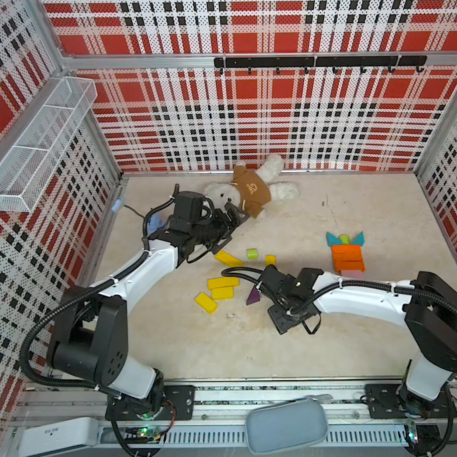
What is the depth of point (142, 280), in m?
0.528
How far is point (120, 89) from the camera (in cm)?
99.9
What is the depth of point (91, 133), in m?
1.079
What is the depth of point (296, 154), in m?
1.246
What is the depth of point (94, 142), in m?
1.105
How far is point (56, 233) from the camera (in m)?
0.902
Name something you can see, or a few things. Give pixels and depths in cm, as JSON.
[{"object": "teal triangle block", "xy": [331, 240], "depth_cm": 102.5}, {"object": "yellow short block", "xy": [218, 293], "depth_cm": 91.5}, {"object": "yellow small block", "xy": [207, 303], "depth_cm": 90.6}, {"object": "white wire mesh basket", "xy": [18, 185], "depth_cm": 69.3}]
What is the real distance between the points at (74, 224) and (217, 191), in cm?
45.4
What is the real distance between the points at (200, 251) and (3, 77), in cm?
65.5
